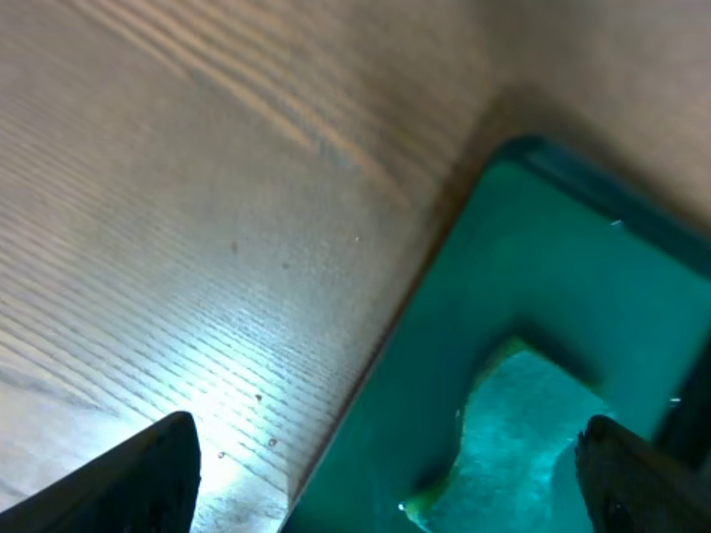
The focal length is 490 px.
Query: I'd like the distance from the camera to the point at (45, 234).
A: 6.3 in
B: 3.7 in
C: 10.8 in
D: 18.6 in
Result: C: 10.8 in
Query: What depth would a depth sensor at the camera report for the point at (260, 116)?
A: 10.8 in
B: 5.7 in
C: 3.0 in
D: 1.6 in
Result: A: 10.8 in
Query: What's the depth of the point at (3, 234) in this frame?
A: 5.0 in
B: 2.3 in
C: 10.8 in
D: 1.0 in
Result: C: 10.8 in
